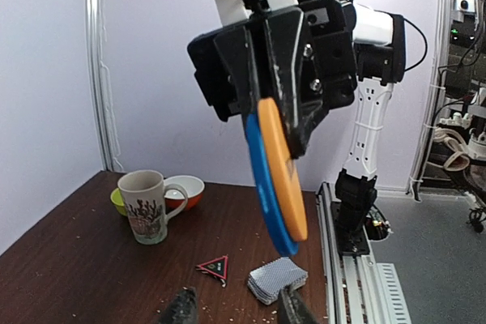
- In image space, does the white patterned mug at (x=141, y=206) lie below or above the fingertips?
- above
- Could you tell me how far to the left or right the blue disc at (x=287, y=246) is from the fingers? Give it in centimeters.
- right 1.3 centimeters
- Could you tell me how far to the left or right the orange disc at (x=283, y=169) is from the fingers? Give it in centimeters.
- right 1.1 centimeters
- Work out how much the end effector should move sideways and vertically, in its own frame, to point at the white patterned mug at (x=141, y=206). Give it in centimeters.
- left 18.3 centimeters / down 19.7 centimeters
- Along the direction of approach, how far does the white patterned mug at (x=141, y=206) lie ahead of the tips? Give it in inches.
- 13.6 inches
